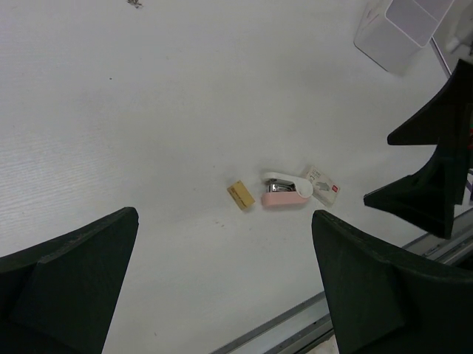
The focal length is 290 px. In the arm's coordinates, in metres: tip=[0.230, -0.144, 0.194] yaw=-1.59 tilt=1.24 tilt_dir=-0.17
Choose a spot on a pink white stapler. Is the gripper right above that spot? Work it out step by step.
Pink white stapler: pixel (288, 189)
Where the gripper would land: (163, 247)
Error right in the picture ~ 0.146 m
Error up in the picture ~ 0.075 m
Picture right, in the arm's axes = (cos(yaw), sin(yaw)) = (cos(-1.59), sin(-1.59)) = (-0.019, -1.000)
Picture up, in the arm's axes = (-sin(yaw), cos(yaw)) = (1.000, -0.019)
Move = error right * picture right + error up * picture up = 0.146 * (-0.019, -1.000) + 0.075 * (1.000, -0.019) = (0.072, -0.147) m
New position = tip + move = (0.230, -0.144) + (0.072, -0.147) = (0.302, -0.291) m
Length of the move = sqrt(0.072**2 + (-0.147)**2) = 0.164 m
Lined up (within 0.02 m)? 0.164 >= 0.02, so no
